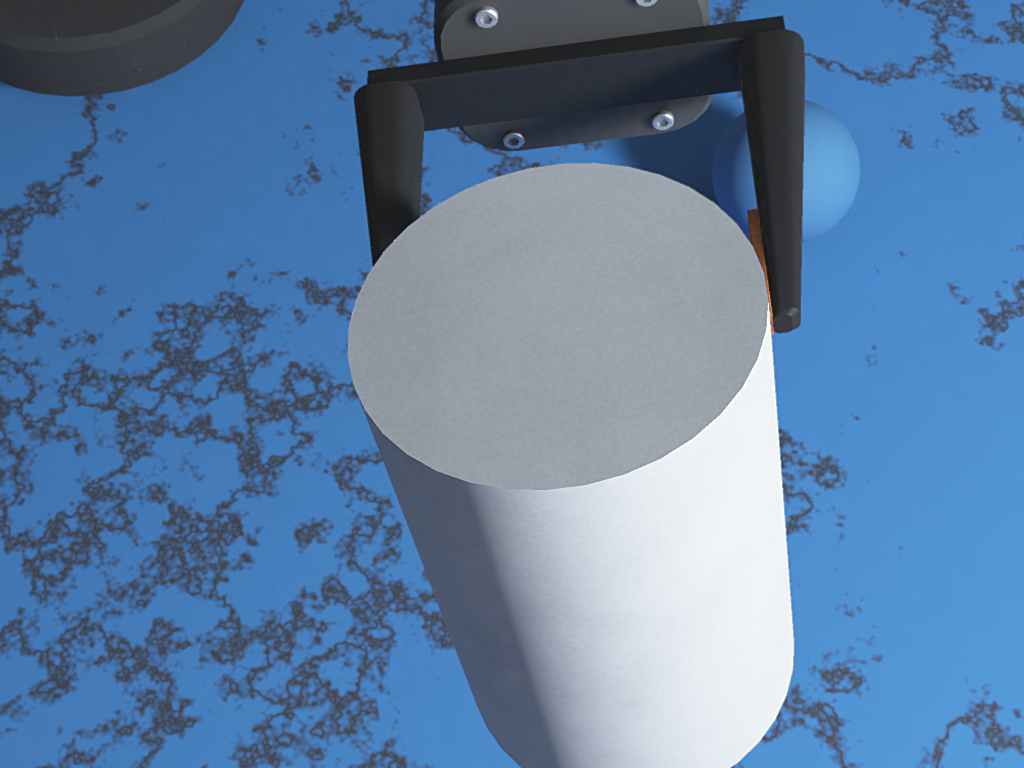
In this image, the depth of the mug located at [589, 461] is roughly 246 mm.
Comparing how far point [780, 397] and point [434, 467] are from the camera, the farther is point [780, 397].
Point [131, 706] appears at a camera distance of 582 mm.
The estimated depth of point [658, 109] from the camera is 386 mm.
Point [65, 436] lies at roughly 637 mm from the camera.
The estimated depth of point [81, 85] from the camera is 711 mm.
